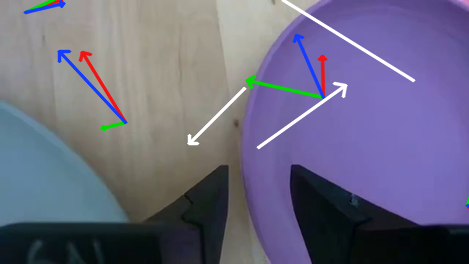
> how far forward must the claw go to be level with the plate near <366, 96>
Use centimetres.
Around 4.3 cm
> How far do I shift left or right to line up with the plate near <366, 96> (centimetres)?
Right: 6.7 cm
